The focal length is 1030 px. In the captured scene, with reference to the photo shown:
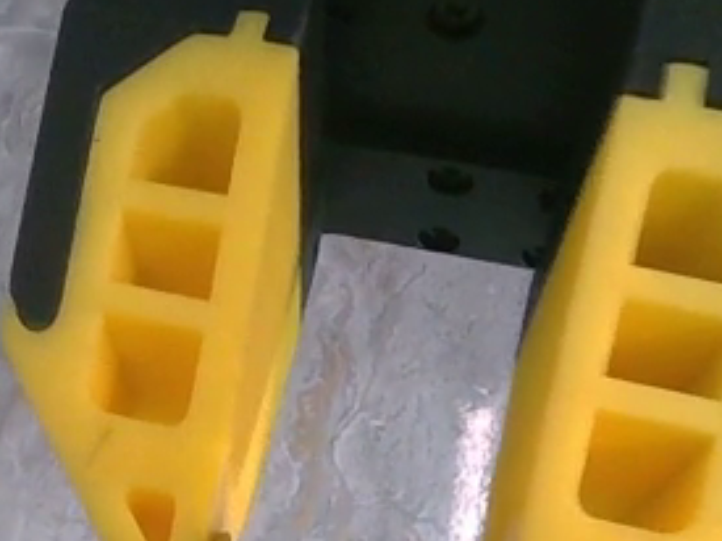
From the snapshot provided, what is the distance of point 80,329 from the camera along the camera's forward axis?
4.00 inches

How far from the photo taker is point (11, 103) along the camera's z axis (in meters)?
0.42

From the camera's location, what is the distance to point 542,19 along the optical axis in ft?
0.42

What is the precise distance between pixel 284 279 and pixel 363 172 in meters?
0.04

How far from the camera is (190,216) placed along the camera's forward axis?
0.10 metres

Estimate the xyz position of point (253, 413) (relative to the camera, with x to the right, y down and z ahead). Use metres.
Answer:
(-0.012, 0.016, 0.115)

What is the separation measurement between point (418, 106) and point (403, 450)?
266 millimetres

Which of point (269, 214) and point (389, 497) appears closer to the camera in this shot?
point (269, 214)

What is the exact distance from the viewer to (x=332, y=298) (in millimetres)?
413

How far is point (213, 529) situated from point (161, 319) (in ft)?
0.07

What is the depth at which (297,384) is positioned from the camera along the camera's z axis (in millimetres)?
393

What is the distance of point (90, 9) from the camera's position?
0.366 ft

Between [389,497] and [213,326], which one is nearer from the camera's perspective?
[213,326]

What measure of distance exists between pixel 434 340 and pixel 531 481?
0.32 meters

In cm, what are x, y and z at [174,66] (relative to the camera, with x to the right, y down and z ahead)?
(-2.0, -2.2, 11.0)

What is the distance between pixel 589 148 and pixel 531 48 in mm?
14

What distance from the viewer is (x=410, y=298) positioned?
42.1 cm

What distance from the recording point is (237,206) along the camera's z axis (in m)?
0.10

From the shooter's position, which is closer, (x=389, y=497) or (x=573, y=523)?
(x=573, y=523)

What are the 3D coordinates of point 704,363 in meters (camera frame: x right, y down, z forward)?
(0.033, 0.009, 0.106)

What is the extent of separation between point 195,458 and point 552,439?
0.03 m
